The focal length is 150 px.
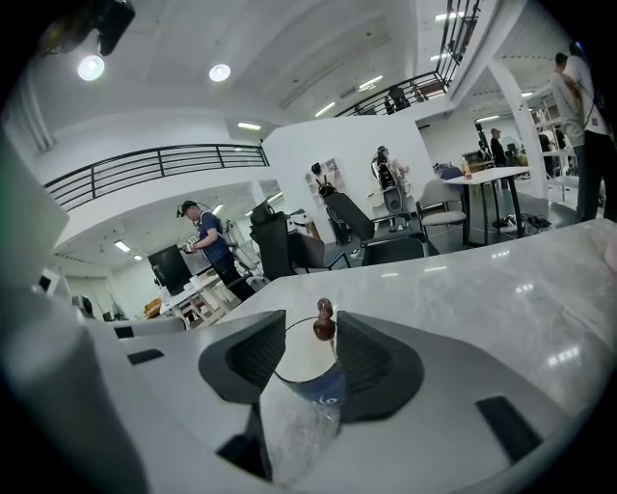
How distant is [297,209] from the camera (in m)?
3.96

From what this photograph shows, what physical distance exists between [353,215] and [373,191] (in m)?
2.28

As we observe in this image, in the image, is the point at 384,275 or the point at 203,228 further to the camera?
the point at 203,228

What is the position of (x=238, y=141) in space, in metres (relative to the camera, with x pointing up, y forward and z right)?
(3.782, 4.395, -2.636)

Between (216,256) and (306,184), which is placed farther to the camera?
(306,184)

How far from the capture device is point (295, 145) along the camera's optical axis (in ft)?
10.85

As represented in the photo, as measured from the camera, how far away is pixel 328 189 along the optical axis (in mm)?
2608

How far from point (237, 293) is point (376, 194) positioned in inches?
112.59

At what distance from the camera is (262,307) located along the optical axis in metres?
0.40

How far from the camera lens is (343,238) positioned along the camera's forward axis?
2875mm

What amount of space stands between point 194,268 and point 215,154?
323.0 cm

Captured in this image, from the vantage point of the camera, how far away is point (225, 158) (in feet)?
10.70

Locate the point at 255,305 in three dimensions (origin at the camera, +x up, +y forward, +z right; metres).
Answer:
(-0.194, 0.428, -0.173)

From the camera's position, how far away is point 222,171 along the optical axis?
300.0 centimetres

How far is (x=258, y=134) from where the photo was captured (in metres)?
5.25

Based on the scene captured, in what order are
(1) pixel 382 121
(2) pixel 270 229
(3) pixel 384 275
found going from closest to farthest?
(3) pixel 384 275 → (2) pixel 270 229 → (1) pixel 382 121

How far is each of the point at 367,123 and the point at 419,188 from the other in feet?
5.39

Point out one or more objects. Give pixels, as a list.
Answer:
- spoon (326,321)
- cup (307,365)
